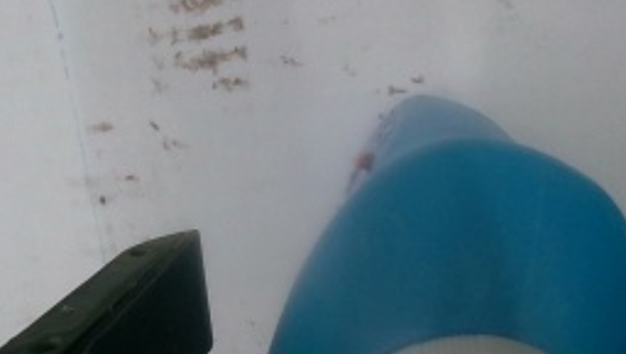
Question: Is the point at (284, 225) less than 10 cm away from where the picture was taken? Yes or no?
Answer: No.

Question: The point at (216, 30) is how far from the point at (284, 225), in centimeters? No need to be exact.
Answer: 9

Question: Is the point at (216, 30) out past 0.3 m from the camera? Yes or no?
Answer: No.

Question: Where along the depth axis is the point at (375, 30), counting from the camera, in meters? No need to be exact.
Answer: 0.23

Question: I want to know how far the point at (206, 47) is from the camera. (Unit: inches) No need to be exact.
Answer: 9

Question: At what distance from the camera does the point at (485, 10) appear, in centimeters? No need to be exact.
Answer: 23

